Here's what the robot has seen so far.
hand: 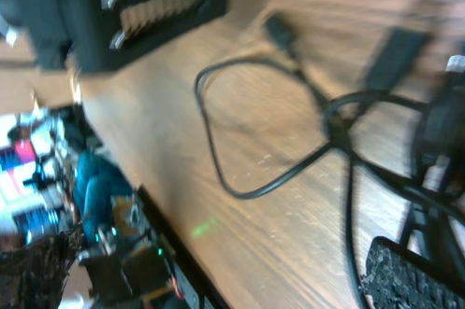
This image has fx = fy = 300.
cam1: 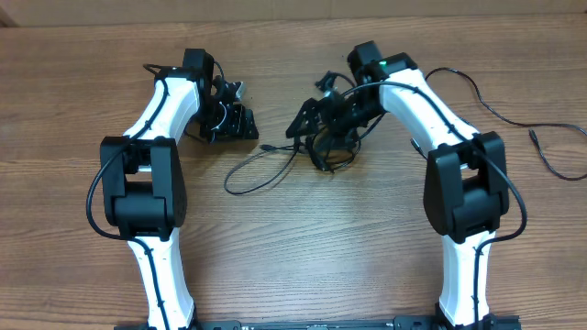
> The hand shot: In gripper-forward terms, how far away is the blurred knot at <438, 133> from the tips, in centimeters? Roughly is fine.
5 cm
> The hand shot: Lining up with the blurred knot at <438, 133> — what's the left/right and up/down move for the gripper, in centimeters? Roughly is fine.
right by 9 cm; up by 2 cm
